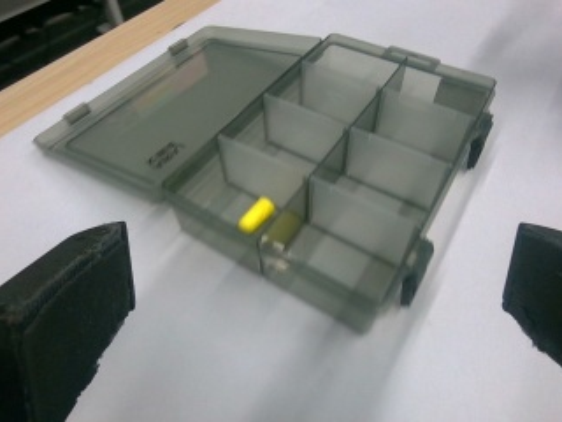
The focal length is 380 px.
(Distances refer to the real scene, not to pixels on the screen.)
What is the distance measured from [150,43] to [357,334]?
1.245 ft

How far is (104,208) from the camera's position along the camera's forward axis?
25.1 centimetres

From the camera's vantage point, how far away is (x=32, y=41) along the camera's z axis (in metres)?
1.691

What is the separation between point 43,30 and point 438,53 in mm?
1983

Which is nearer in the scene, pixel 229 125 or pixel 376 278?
pixel 376 278

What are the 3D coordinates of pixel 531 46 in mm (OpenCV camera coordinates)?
(240, -158, 361)

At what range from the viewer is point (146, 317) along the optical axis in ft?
0.673

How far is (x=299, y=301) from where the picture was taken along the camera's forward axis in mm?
209

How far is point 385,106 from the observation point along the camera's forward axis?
0.263 m

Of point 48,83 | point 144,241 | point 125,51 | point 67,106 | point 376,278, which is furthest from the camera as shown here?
point 125,51

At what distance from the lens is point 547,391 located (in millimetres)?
179

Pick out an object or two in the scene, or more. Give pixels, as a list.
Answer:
- box (325,150)

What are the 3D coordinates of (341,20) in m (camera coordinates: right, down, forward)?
(0.064, -0.201, 0.401)

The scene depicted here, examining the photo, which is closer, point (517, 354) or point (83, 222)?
point (517, 354)

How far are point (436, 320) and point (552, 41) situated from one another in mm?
332

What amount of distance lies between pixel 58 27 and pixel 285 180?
2.030 m

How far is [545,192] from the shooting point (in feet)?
0.827

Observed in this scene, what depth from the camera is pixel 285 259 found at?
0.591 feet
